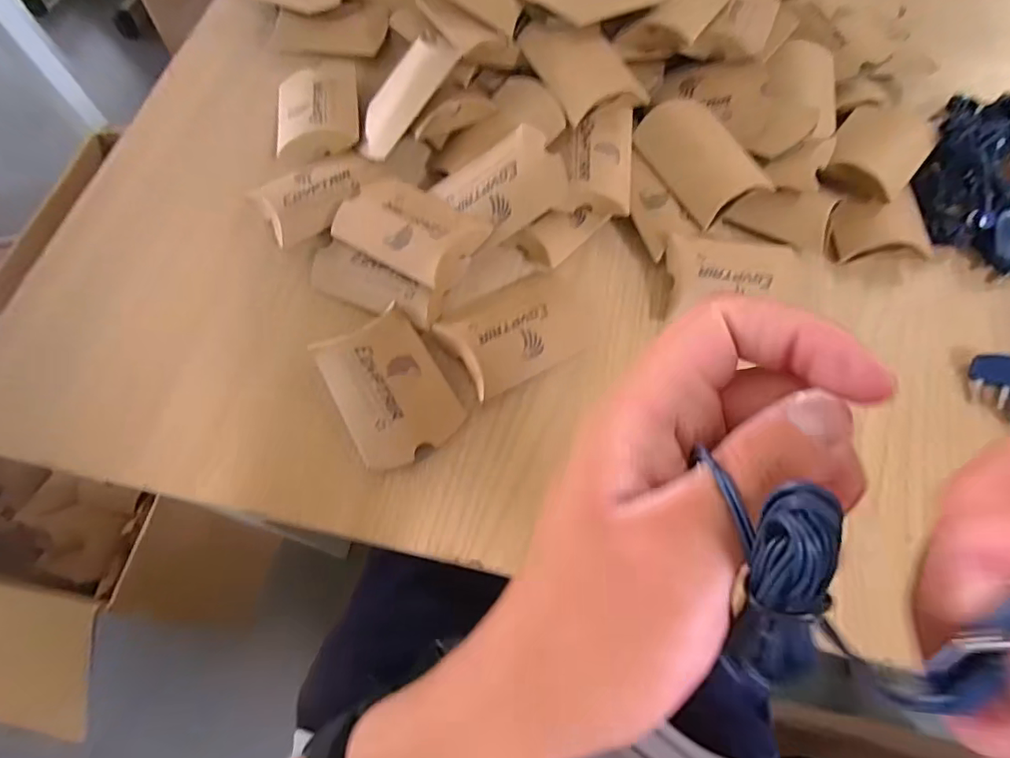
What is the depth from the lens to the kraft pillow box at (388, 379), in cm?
30.2
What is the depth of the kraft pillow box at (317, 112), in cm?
38.1
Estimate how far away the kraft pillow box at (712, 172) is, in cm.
35.0
